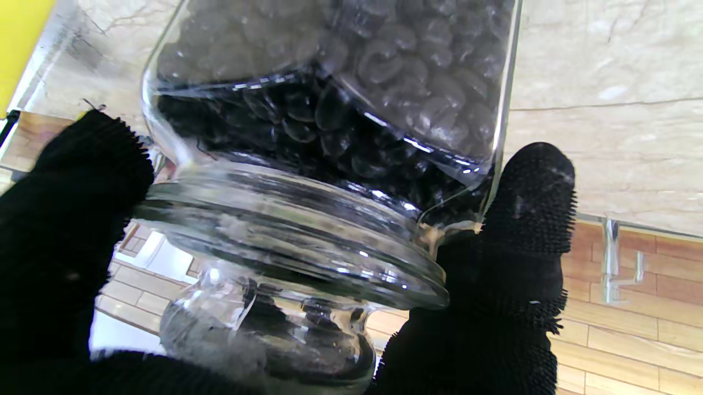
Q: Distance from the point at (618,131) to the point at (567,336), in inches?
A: 11.5 in
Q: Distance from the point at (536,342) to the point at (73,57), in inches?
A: 17.0 in
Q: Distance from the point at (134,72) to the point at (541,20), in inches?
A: 13.4 in
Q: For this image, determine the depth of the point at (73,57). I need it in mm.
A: 296 mm
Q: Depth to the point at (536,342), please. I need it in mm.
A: 81 mm
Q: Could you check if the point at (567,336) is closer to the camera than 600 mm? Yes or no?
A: yes
